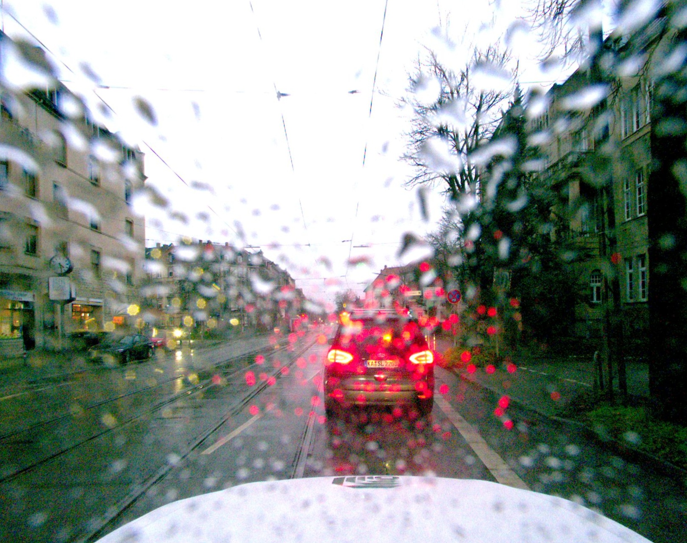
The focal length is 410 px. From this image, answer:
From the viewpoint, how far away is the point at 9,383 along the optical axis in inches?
534

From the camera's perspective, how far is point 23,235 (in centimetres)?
2285

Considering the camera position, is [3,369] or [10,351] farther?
[10,351]

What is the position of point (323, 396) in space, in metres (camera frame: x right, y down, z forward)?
(-0.30, 1.89, 6.07)

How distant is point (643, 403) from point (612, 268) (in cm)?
210

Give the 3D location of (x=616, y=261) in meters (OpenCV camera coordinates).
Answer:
(4.32, -0.14, 6.34)

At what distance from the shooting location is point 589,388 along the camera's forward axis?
8096 mm

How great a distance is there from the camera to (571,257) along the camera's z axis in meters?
21.4

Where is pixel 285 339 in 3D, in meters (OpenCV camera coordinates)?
(-6.52, 7.86, 46.81)

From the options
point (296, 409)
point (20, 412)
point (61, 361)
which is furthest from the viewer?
point (61, 361)

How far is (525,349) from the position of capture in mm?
18905

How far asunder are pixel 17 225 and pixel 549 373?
84.9ft

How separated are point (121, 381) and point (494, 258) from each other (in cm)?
1588

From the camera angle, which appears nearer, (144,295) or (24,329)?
(24,329)

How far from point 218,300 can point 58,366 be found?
39495 mm

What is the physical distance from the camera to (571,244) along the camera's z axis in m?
21.6

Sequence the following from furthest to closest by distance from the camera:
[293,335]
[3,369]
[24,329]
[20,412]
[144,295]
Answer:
1. [293,335]
2. [144,295]
3. [24,329]
4. [3,369]
5. [20,412]

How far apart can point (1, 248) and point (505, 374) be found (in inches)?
968

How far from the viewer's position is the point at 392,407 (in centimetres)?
591

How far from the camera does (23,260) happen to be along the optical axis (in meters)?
22.6

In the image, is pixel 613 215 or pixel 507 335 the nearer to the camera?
pixel 613 215

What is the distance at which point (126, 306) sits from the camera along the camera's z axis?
111 feet

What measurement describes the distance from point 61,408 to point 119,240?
1183 inches
